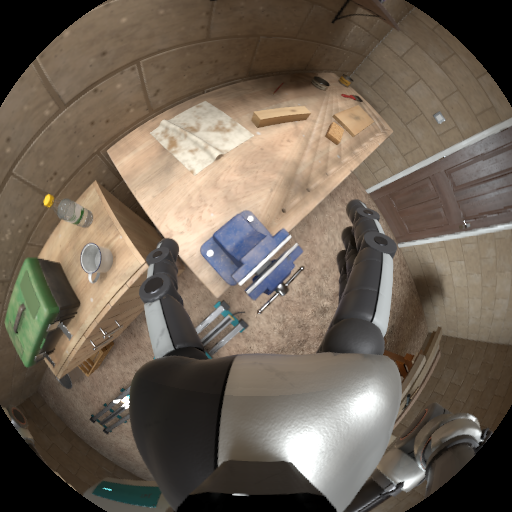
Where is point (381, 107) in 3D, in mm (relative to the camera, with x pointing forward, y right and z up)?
(895, 1105, 1308)

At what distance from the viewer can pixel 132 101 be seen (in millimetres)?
298

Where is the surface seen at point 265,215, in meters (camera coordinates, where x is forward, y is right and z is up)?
(0.479, 0.026, 0.111)

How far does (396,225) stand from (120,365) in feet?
10.620

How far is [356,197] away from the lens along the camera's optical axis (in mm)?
1697

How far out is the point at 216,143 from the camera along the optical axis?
0.464 metres

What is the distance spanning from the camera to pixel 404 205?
143.4 cm

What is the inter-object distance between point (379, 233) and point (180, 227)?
437 mm

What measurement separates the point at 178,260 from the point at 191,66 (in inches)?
44.18

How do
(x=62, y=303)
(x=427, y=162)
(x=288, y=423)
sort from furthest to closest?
(x=427, y=162) > (x=62, y=303) > (x=288, y=423)

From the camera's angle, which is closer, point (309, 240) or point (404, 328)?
point (309, 240)

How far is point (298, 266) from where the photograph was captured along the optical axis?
1.456 meters

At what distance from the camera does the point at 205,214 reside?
44.2cm

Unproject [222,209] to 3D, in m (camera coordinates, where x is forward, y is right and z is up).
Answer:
(0.453, -0.088, 0.122)

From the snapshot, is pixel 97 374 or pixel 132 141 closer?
pixel 132 141

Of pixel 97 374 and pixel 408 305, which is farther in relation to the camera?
pixel 408 305

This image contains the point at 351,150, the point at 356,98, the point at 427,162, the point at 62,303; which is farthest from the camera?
the point at 427,162

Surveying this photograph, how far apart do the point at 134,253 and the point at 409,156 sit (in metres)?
2.090

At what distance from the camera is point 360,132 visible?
0.645m

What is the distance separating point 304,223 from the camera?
1.501 meters

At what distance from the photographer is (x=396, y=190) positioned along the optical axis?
1.405 meters

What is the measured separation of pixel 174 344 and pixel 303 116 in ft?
2.531

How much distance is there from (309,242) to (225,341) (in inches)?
41.84
